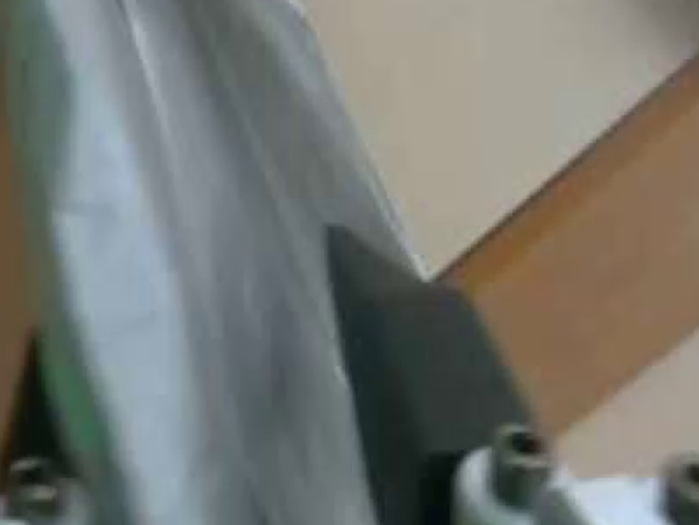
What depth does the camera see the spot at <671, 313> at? Looks like 604 millimeters.
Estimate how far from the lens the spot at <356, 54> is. I'd say 442 millimeters.
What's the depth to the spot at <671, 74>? About 381 millimeters.
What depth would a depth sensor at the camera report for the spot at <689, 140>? Depth: 401 millimeters.
